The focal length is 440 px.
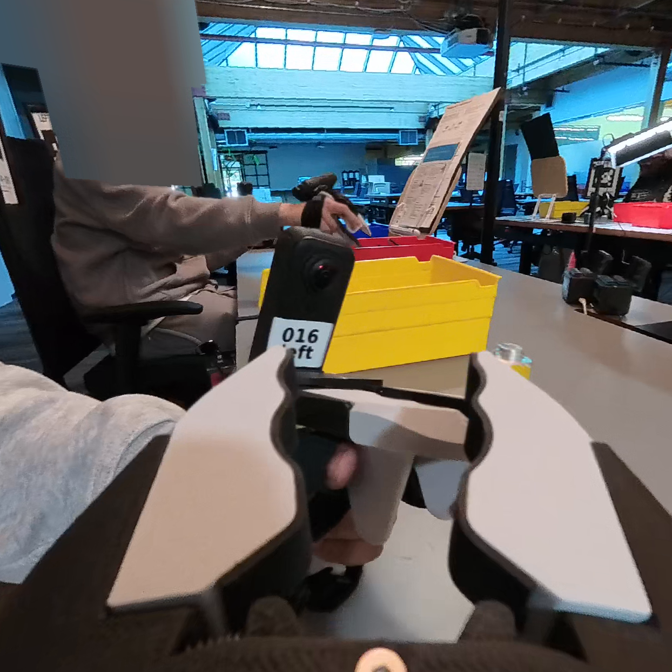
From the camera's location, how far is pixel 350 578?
0.23m

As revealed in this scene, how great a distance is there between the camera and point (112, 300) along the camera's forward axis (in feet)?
3.47

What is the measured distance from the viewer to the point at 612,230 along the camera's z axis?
2.06 m

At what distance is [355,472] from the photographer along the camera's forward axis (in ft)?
0.56

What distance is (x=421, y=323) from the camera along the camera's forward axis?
52.7 cm

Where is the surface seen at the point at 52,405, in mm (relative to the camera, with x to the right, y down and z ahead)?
(-169, 45, 283)

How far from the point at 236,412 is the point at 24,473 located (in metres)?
0.23

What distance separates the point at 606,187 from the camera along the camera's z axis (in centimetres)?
328.5

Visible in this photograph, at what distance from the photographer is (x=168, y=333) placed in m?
1.11

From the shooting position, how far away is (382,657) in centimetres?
4.9

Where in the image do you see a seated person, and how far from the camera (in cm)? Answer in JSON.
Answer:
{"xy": [134, 246], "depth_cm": 103.0}

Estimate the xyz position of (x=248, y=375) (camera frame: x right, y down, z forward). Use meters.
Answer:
(-0.021, 0.011, 0.114)

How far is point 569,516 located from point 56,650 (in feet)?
0.25

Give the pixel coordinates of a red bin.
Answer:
[403, 246]
